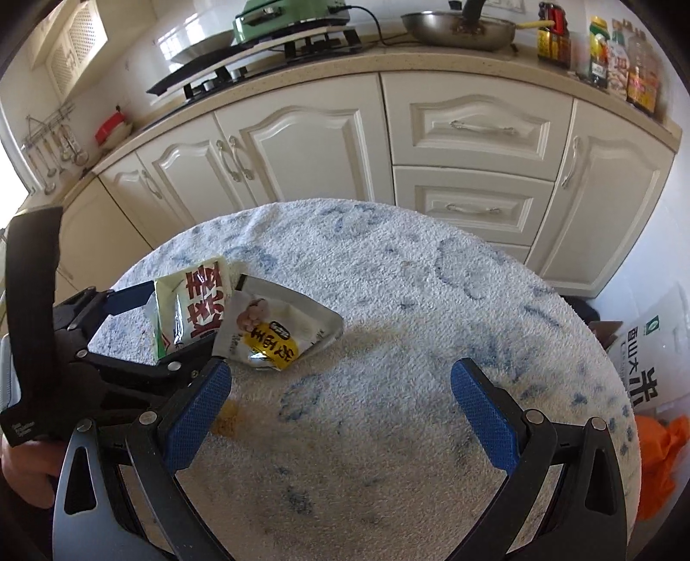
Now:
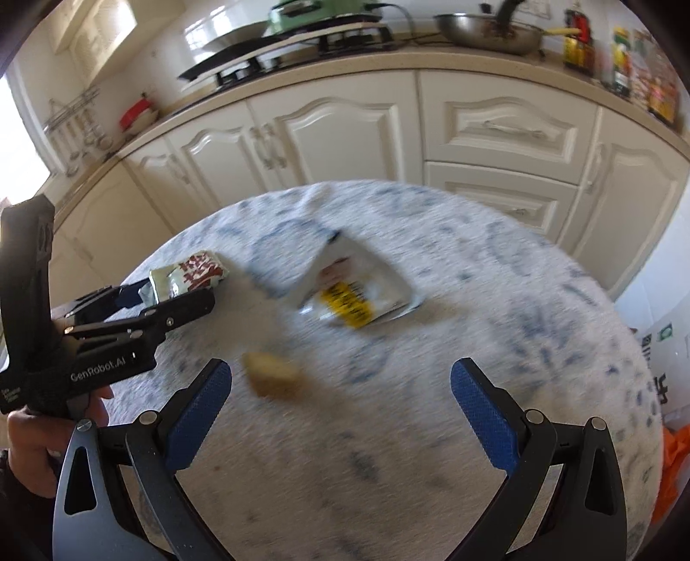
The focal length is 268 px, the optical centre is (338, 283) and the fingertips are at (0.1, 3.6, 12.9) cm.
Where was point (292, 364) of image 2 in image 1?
[230, 400]
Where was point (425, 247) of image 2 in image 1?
[367, 273]
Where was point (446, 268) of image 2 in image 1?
[387, 295]
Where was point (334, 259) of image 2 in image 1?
[248, 302]
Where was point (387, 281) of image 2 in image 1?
[306, 318]
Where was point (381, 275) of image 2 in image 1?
[298, 312]
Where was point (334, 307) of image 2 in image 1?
[259, 348]
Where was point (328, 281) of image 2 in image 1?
[249, 325]
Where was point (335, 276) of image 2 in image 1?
[254, 319]
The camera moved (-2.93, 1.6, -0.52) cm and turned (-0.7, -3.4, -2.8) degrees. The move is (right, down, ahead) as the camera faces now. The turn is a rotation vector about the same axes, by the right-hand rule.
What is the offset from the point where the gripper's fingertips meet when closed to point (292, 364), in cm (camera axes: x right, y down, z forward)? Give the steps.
Same point in image 1: (230, 400)
Lens distortion: too large to triangulate
Depth by eye: about 13.9 cm
Right of the camera: about -2.5 cm
Down from the camera: about 4.4 cm
Offset = (right, down, depth) - fingertips = (-2.5, 4.4, 13.9) - (0.1, 3.6, 12.9) = (-2.6, 0.8, 1.0) cm
Is that point where the fingertips would close? maybe
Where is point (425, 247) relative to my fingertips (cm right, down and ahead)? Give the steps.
Same point in image 1: (367, 273)
Lens distortion: too large to triangulate
Depth by eye: about 16.6 cm
Right of the camera: about 5.7 cm
Down from the camera: about -2.3 cm
Offset = (right, down, depth) - fingertips = (5.7, -2.3, 16.6) - (0.1, 3.6, 12.9) = (5.6, -5.9, 3.7) cm
Is that point where the fingertips would close? no
